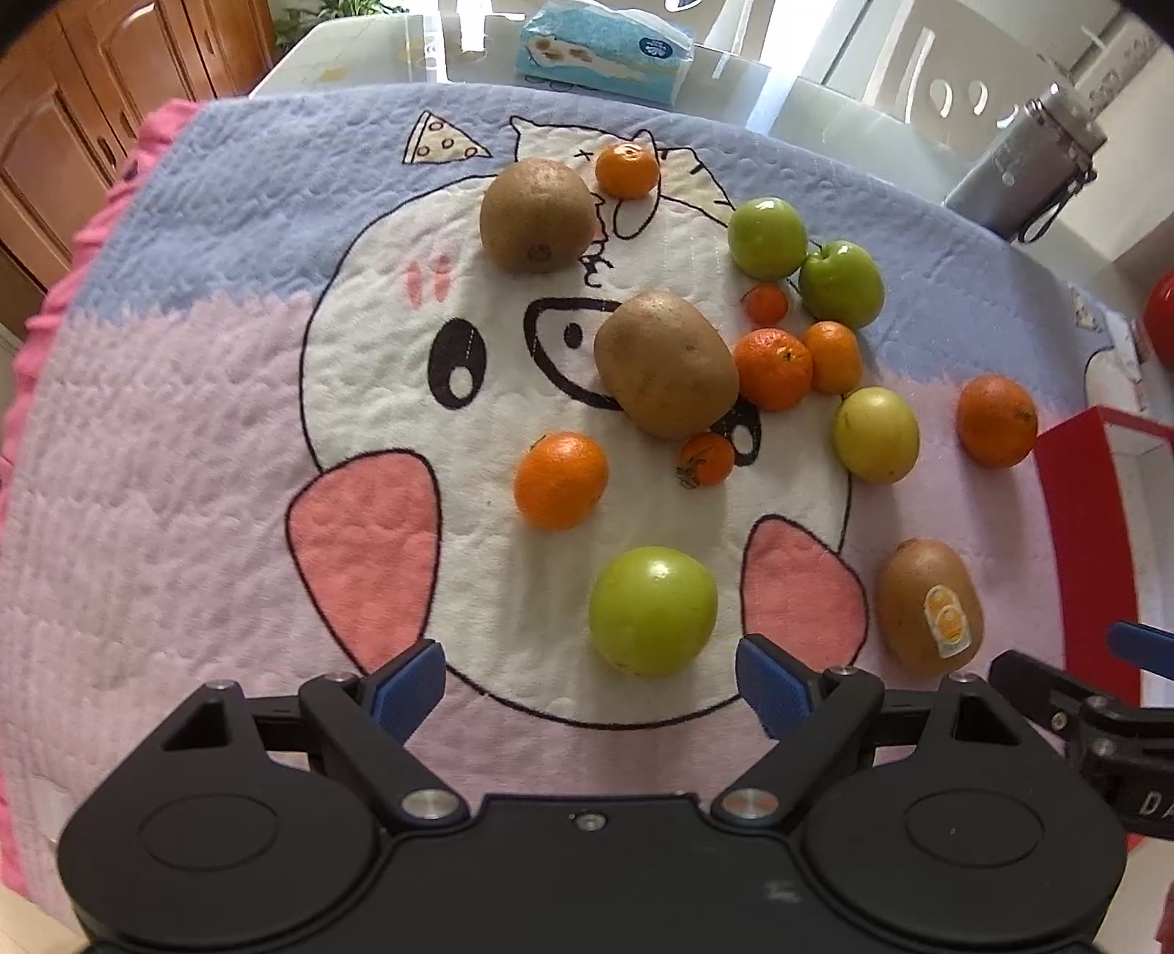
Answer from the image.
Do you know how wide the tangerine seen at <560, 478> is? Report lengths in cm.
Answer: Looks like 3.3 cm.
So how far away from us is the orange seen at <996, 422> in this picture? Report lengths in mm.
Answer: Depth: 249 mm.
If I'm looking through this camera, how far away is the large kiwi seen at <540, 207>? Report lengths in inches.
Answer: The camera is 8.9 in from the large kiwi seen at <540, 207>.
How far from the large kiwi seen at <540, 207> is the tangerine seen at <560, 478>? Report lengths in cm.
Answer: 13.3 cm
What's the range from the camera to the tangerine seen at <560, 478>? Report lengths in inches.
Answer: Depth: 8.1 in.
